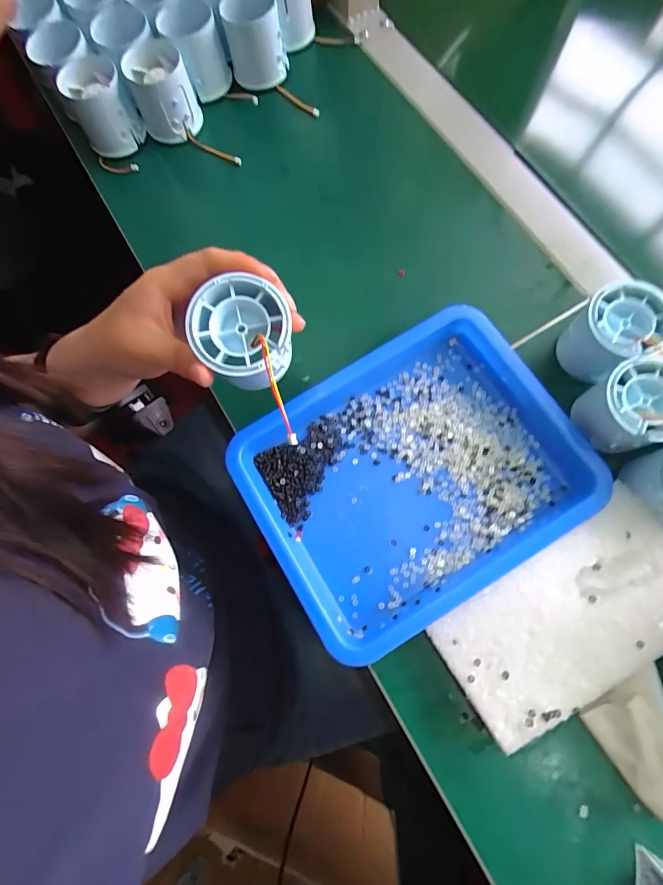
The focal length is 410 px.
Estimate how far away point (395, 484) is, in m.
0.26
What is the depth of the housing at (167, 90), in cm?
37.5
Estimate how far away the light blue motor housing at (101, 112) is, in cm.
37.3
